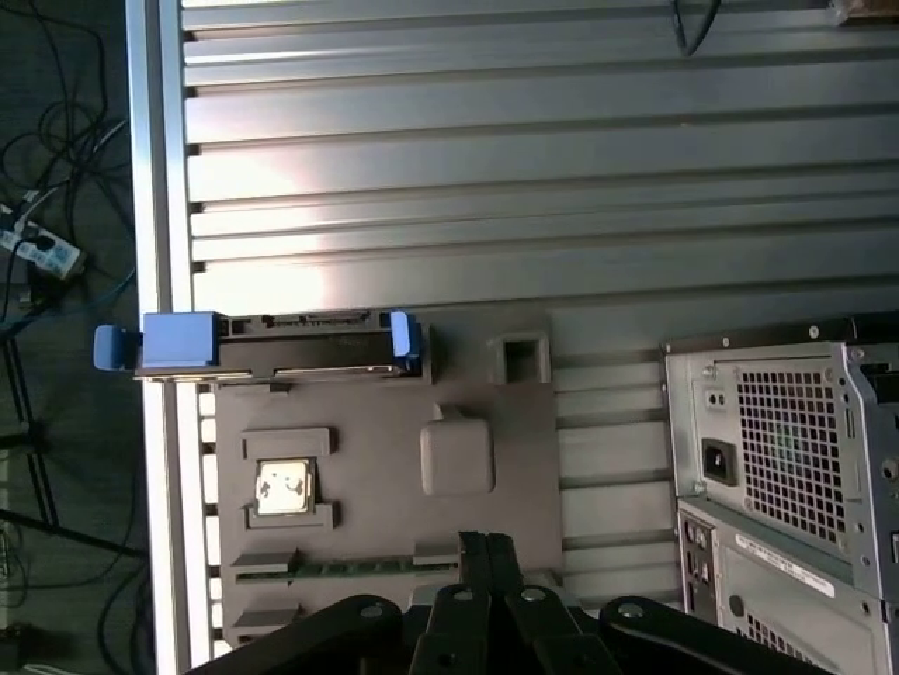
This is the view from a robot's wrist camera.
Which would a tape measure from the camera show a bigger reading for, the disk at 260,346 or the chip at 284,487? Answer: The chip.
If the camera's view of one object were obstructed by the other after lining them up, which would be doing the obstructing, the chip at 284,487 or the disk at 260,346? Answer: The disk.
